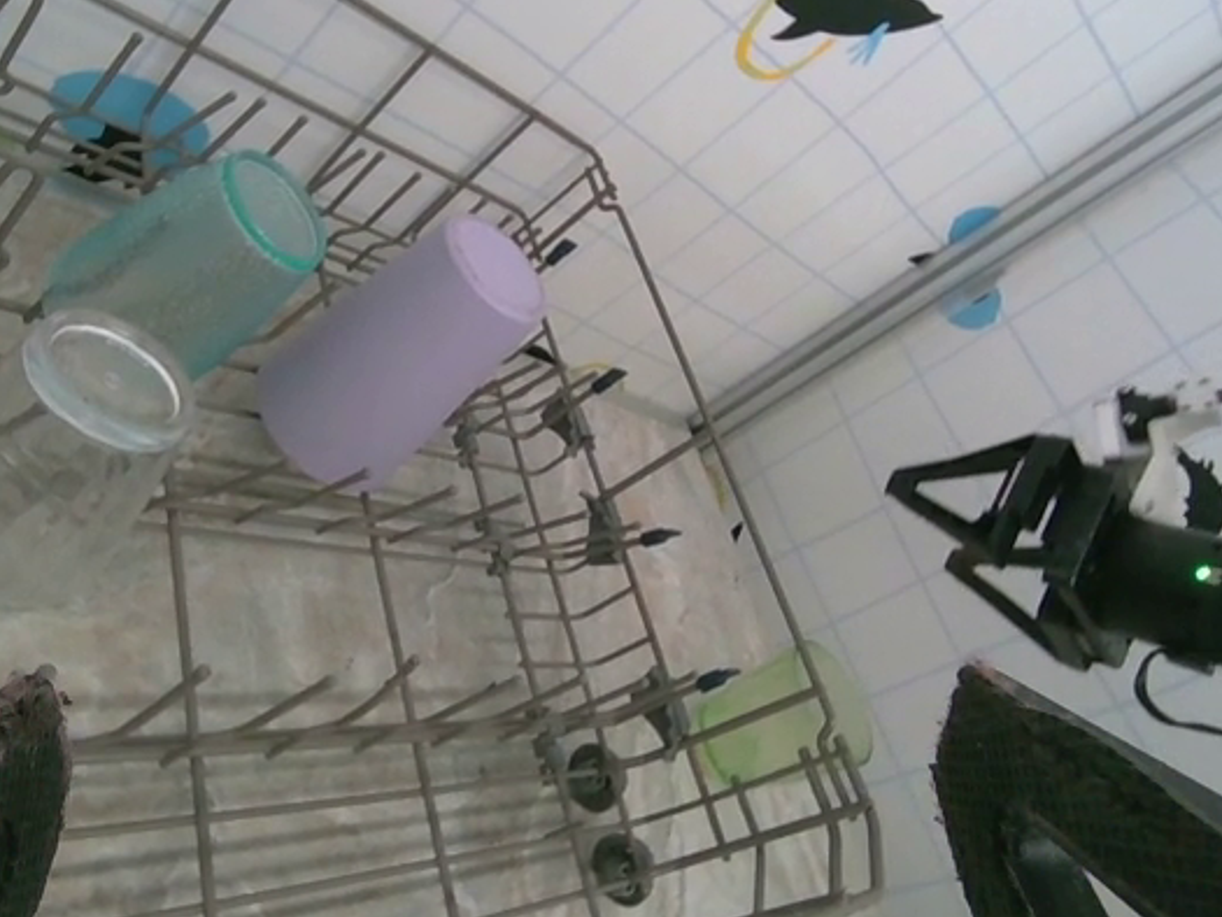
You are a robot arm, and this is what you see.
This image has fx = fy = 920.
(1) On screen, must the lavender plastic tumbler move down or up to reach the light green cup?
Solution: down
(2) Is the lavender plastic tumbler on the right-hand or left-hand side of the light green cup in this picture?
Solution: left
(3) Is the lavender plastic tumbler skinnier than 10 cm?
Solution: yes
